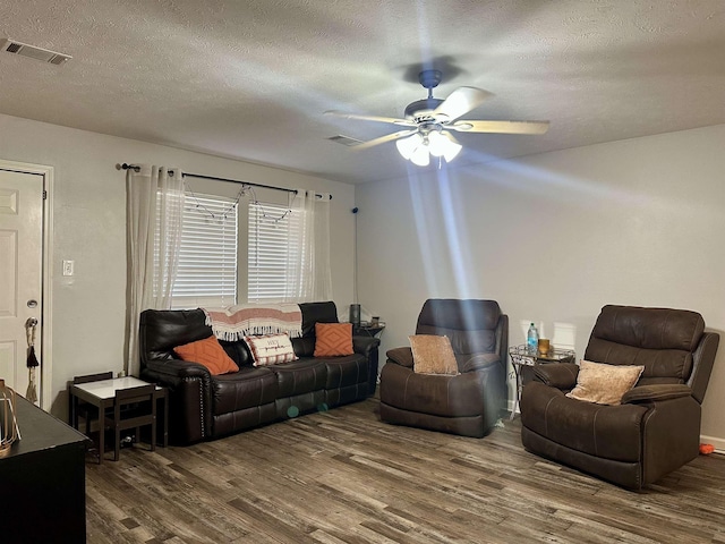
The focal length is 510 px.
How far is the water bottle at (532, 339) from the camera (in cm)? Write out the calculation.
Edge pixels: (532, 322), (532, 352)
Real size ≈ 28.3 cm
Size in the image = 352 - 322 = 30 px
Depth = focal length × real size / size in the image = 510 × 28.3 / 30 = 481.1 cm
